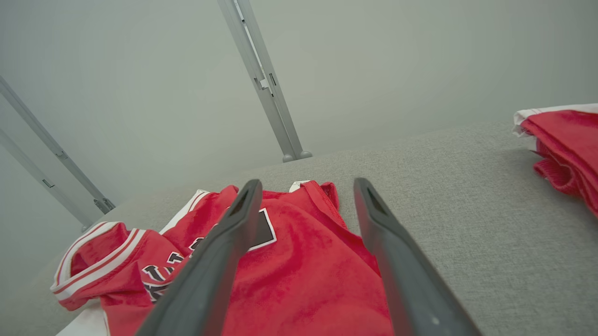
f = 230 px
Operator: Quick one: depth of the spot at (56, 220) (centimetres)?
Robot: ~79.1 centimetres
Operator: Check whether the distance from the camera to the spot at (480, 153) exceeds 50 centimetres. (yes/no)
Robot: no
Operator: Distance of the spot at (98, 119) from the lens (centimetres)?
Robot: ~87.0 centimetres
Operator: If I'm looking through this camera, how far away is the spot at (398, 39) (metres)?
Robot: ~0.560 metres
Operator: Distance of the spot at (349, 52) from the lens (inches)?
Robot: ~23.4 inches
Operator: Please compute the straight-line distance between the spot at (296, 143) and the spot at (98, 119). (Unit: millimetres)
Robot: ~783 millimetres
